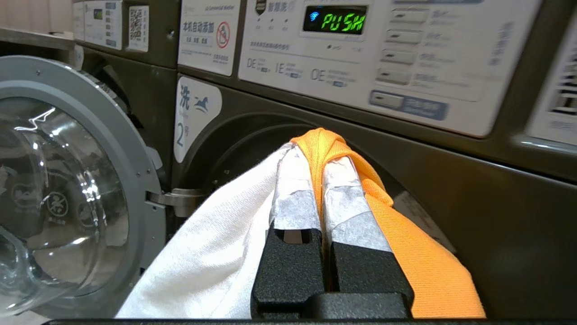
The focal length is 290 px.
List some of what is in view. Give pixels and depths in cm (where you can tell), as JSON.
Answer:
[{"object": "control panel display", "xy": [336, 20], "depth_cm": 26.7}, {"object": "white cloth", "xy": [217, 253]}, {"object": "orange cloth", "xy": [405, 234]}]

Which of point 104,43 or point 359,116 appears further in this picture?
point 104,43

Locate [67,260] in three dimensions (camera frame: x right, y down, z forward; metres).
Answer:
(-0.381, 0.165, 0.496)

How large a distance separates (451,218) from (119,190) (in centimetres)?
48.4

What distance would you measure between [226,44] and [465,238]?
0.34 m

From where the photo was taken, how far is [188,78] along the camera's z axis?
45.1 centimetres

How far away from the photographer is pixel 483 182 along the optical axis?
20.3 centimetres

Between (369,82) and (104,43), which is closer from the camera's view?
(369,82)

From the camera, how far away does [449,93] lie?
0.696ft

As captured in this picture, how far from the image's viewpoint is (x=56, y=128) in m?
0.48

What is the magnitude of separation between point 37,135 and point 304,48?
1.546ft

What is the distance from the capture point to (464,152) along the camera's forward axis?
21.0 cm

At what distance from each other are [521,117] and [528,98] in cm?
1.2

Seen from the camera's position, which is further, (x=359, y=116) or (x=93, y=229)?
(x=93, y=229)

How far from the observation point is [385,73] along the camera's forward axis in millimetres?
241

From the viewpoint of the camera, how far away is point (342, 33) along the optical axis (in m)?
0.26

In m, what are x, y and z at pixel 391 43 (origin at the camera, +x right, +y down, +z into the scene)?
(0.083, -0.098, 0.236)

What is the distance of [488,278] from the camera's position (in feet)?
0.67
